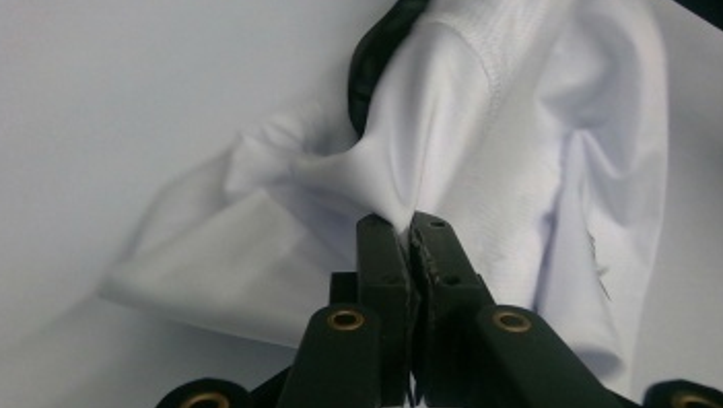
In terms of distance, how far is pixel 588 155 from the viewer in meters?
0.236

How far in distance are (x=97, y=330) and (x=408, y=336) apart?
14.3 cm

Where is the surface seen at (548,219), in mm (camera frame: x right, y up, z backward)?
(95, -8, -226)

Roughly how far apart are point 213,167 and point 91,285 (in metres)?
0.076

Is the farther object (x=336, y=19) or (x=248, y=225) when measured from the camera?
(x=336, y=19)

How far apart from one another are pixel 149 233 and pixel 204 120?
0.240 feet

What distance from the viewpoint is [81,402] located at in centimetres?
15.5

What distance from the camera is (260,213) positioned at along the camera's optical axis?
0.202m

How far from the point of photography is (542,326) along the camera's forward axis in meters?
0.071

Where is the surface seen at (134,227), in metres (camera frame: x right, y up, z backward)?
(-0.100, -0.011, -0.196)

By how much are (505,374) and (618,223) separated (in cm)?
22.1

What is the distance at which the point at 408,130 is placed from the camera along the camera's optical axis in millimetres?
138

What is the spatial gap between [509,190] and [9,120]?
0.791 ft

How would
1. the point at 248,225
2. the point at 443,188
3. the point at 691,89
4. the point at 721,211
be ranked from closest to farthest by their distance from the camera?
1. the point at 443,188
2. the point at 248,225
3. the point at 721,211
4. the point at 691,89

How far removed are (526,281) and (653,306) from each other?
0.287 ft

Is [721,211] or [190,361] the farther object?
[721,211]

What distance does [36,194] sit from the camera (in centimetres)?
19.3

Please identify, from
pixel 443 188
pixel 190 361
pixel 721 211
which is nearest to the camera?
pixel 443 188

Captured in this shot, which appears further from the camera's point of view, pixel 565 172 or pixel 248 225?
pixel 565 172

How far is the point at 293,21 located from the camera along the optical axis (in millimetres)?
303

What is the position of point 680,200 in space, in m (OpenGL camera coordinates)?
(0.211, 0.002, -0.294)

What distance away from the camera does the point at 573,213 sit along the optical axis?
0.228 metres

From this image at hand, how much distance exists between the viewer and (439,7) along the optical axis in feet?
0.547
